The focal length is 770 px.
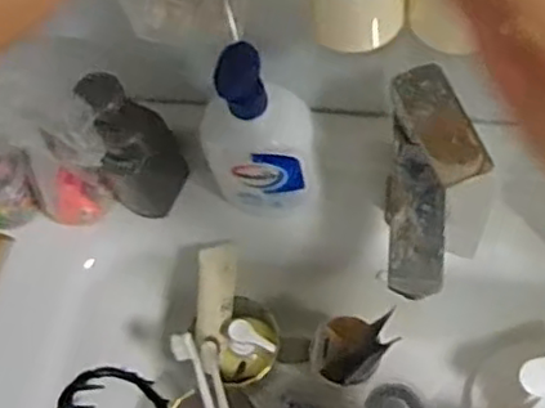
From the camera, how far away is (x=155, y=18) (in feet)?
1.569

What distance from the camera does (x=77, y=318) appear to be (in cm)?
71.9

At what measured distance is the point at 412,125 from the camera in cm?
55.2

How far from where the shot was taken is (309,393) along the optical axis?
78.2 cm

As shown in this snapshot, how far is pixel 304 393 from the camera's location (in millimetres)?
783

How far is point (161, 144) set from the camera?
2.215 ft

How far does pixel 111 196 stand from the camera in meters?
0.727

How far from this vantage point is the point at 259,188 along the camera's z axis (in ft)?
2.210

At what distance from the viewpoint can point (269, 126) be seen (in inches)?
24.00
